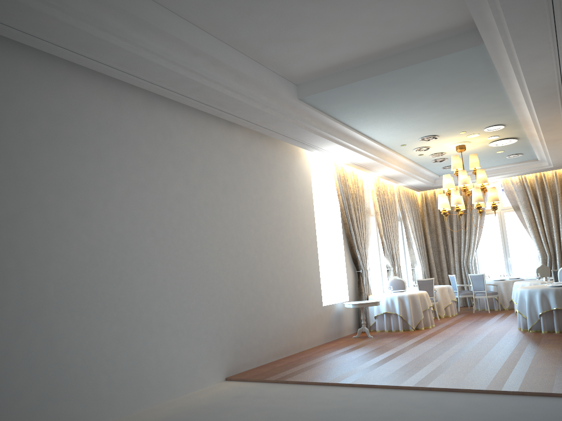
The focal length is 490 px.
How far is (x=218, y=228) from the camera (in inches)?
305

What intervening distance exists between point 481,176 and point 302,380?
7.10 meters

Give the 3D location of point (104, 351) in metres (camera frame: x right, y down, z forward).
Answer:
(-2.04, 1.63, 5.63)

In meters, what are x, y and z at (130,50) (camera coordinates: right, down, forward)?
(-1.67, -1.79, 5.42)

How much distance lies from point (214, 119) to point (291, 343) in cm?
433

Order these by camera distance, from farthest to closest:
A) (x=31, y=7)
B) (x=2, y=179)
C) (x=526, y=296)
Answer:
(x=526, y=296), (x=2, y=179), (x=31, y=7)

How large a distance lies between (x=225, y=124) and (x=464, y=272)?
11.2m

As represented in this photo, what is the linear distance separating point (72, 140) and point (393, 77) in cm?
466

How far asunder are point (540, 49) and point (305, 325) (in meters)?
6.22

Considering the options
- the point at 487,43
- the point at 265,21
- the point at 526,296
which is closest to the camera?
the point at 265,21

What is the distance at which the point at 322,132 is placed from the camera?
30.5ft

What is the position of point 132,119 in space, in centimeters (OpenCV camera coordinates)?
(-198, -122, 651)

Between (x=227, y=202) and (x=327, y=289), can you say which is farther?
(x=327, y=289)

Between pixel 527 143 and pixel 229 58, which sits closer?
pixel 229 58

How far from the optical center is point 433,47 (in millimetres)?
6892

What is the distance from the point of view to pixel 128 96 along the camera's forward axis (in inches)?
256

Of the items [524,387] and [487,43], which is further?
[487,43]

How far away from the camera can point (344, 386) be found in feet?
20.8

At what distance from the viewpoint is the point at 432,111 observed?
30.1 ft

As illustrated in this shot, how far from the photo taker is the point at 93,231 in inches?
226

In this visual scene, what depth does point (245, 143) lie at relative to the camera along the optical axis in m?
8.74

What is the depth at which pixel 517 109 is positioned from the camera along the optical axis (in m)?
9.34

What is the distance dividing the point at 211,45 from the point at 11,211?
3.06 m
